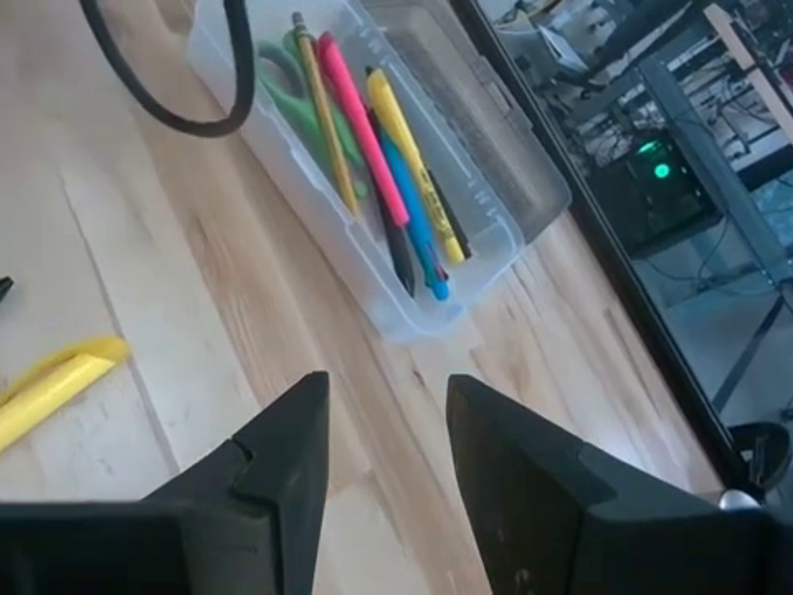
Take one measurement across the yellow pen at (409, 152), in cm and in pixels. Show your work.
Real size ≈ 13.8 cm
Endpoints: (368, 70), (463, 259)
Size in the image = √((463 - 368)² + (259 - 70)²) = 212 px
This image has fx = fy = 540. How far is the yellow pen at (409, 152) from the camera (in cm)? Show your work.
Depth = focal length · real size / size in the image = 540 · 13.8 / 212 = 35.2 cm
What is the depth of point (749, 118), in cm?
259.9
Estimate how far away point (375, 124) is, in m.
0.35
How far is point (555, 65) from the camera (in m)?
3.06
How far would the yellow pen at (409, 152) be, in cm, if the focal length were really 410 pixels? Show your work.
Depth = focal length · real size / size in the image = 410 · 13.8 / 212 = 26.7 cm
